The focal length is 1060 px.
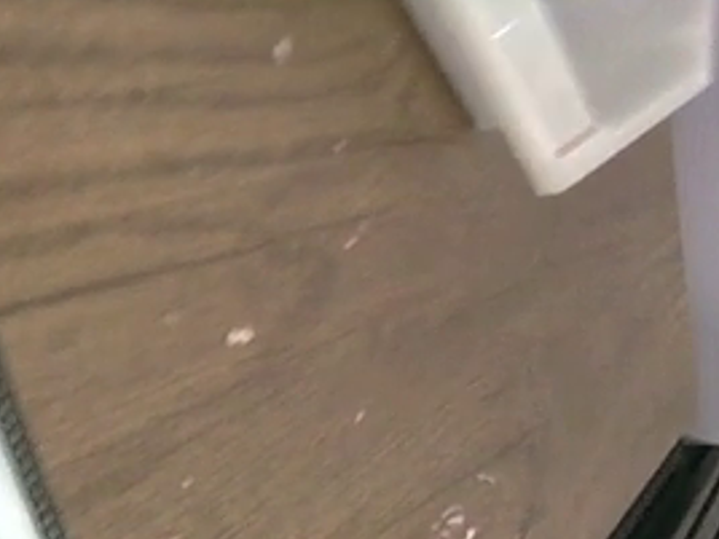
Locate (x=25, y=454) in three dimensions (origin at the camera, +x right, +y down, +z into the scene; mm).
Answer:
(-60, 33, 186)

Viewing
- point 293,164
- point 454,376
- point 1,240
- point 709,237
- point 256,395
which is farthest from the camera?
point 709,237

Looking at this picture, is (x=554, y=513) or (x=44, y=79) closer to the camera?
(x=44, y=79)

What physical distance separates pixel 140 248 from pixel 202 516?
62mm

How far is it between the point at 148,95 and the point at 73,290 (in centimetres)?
5.0

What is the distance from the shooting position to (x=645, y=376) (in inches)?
22.61

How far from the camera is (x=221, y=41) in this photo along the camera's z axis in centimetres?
25.5

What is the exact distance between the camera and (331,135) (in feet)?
0.978

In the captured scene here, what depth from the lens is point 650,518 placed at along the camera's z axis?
56.9cm

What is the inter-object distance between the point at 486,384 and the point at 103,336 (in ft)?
0.658

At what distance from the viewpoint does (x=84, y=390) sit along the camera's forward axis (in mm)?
206

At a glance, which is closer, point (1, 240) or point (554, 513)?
point (1, 240)

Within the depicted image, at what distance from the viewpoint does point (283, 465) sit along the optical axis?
0.871 feet

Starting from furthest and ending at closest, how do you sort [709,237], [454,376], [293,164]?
[709,237] → [454,376] → [293,164]

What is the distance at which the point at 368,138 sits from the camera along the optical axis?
318 mm

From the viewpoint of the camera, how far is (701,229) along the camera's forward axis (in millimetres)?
713

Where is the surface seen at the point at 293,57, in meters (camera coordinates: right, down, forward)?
(-0.018, -0.057, 0.283)

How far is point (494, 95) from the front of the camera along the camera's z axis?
0.334m

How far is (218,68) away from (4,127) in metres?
0.072

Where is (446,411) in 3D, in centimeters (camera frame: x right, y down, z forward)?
(2.9, 4.8, 35.3)

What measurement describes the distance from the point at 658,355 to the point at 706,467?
0.455 ft

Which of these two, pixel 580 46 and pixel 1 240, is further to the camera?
pixel 580 46

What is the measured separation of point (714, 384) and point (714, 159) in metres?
0.154
